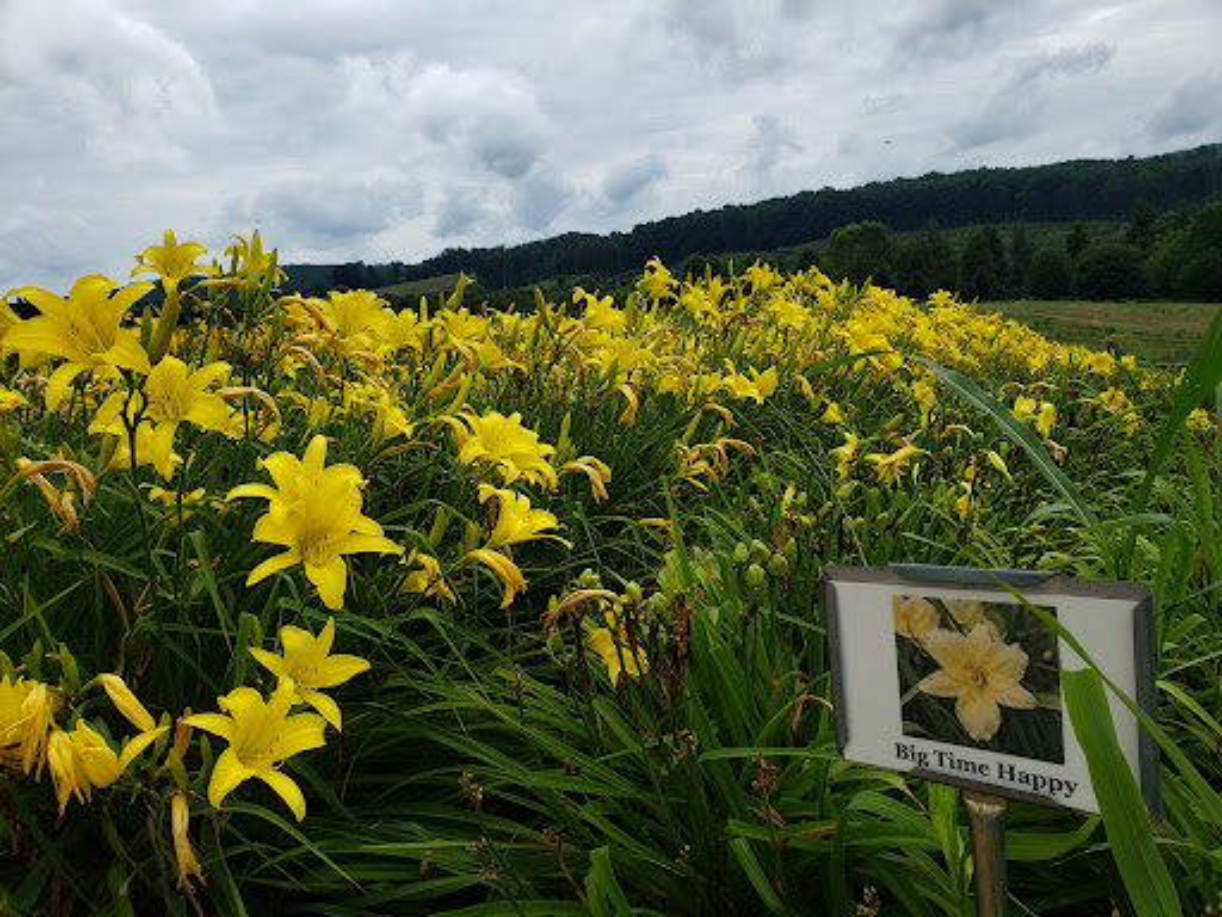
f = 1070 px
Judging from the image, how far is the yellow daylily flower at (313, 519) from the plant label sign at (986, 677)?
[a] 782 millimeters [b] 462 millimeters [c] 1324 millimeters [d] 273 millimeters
[b]

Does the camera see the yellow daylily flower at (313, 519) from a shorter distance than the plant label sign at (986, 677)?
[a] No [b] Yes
[a]

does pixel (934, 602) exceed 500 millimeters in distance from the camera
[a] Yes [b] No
[a]

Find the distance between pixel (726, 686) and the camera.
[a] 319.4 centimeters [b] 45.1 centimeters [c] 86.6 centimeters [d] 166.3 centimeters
[c]

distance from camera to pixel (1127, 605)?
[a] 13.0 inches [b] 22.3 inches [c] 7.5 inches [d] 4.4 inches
[b]

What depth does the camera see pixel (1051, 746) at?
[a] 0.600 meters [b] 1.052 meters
[a]

